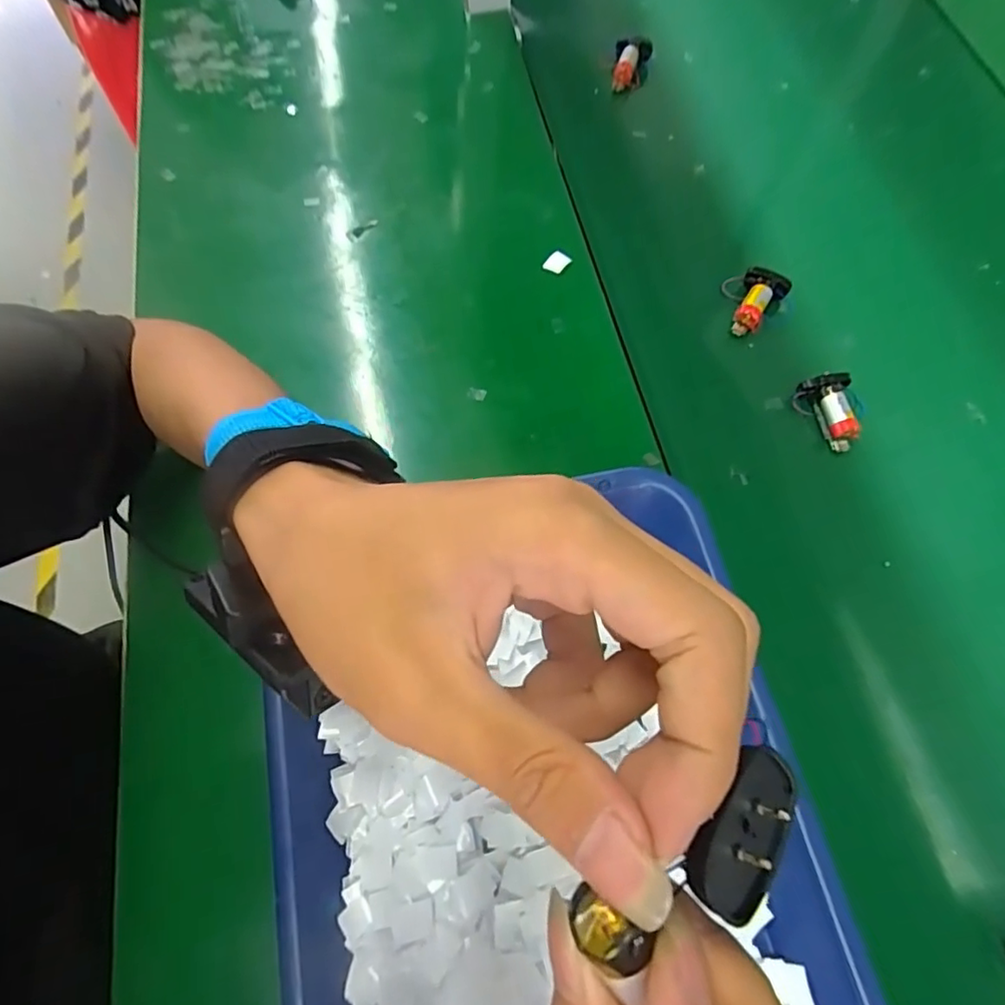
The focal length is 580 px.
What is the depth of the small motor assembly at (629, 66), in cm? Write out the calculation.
Edge pixels: (635, 37), (627, 93)
Physical size ≈ 5.1 cm
Size in pixels = sqrt((635 - 627)^2 + (93 - 37)^2) = 57 px
Depth = focal length * physical size / size in pixels = 580 * 5.1 / 57 = 51.9 cm
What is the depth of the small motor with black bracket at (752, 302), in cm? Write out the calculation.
Edge pixels: (783, 275), (731, 335)
Physical size ≈ 5.8 cm
Size in pixels = sqrt((783 - 731)^2 + (335 - 275)^2) = 79 px
Depth = focal length * physical size / size in pixels = 580 * 5.8 / 79 = 42.6 cm
